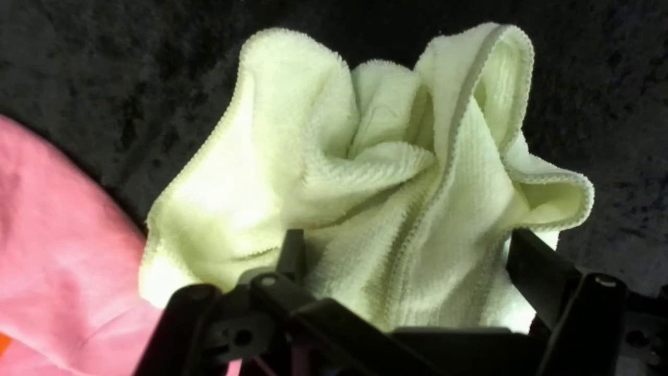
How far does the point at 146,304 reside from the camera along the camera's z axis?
7.87 inches

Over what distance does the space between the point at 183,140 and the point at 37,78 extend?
71mm

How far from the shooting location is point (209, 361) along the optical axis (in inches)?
3.73

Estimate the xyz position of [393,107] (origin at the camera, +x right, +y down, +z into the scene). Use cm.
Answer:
(2.5, -3.5, 16.3)

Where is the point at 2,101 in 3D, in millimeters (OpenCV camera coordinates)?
(-161, -43, 185)

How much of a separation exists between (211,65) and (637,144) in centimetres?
23.3

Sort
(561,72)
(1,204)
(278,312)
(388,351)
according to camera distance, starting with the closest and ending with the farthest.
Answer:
(388,351)
(278,312)
(1,204)
(561,72)

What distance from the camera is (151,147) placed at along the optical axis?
0.197 m

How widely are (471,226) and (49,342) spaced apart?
7.77 inches

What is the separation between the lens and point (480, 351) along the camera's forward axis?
0.089 meters

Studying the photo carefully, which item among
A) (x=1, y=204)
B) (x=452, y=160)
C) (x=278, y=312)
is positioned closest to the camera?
(x=278, y=312)

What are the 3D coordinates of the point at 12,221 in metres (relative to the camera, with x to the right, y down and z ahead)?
(-0.153, 0.015, 0.181)

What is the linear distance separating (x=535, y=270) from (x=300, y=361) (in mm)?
92

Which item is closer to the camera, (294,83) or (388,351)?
(388,351)

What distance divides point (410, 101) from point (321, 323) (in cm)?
10.7

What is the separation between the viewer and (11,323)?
17.9 cm

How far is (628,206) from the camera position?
225 mm

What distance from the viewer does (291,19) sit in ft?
0.606

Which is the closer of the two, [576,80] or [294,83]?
[294,83]

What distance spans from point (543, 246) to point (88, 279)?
206 mm

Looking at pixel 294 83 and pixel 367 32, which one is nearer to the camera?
pixel 294 83

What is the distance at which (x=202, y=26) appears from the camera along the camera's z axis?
183mm

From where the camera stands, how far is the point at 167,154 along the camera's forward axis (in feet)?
0.655
